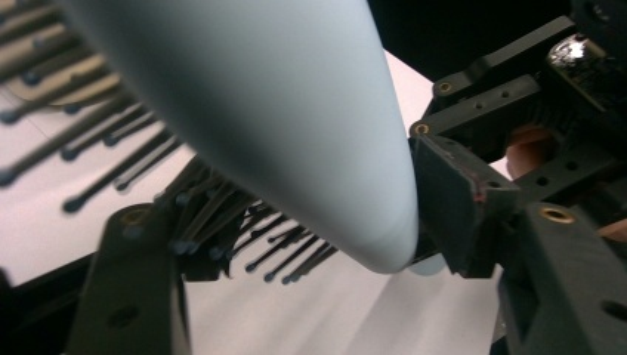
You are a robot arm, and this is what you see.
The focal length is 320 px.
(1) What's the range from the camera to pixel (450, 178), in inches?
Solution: 3.6
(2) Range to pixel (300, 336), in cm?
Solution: 17.1
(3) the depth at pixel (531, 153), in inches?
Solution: 6.1
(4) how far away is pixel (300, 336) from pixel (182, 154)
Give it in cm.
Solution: 13.6
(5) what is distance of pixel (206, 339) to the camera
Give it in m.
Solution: 0.153
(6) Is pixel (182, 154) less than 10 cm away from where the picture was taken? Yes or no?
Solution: No.
